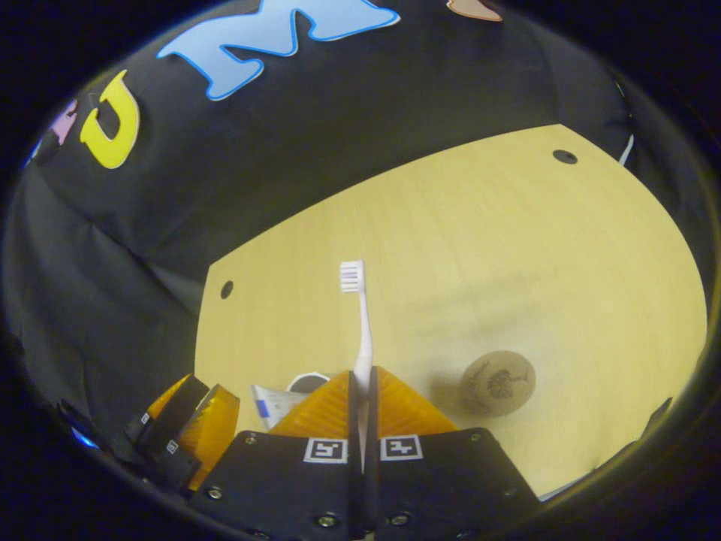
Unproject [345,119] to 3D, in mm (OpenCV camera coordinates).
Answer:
(-24, -321, 383)

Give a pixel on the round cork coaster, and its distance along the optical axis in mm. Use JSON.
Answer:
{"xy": [497, 384], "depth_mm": 218}

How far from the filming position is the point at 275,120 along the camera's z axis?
357 mm

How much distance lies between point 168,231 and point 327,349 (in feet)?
2.03

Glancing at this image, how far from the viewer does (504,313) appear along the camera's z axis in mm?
264

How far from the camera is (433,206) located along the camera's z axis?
0.42m

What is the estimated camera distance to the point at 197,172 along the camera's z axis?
0.42 metres

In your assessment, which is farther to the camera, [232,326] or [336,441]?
[232,326]

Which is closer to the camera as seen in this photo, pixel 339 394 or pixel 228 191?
pixel 339 394

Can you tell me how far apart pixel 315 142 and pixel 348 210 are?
0.602 ft

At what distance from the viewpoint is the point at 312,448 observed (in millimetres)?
62

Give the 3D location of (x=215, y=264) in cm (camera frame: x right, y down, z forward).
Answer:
(-50.3, -3.4, 75.7)

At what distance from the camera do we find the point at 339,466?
2.10 inches

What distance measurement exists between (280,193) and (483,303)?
0.50 m

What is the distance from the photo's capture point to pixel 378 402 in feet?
0.33

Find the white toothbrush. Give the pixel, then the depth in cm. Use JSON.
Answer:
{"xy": [366, 351], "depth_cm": 14.9}

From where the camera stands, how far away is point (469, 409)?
216 mm

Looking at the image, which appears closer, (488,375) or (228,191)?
(488,375)

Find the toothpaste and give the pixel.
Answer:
(272,403)

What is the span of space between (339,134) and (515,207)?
1.137ft
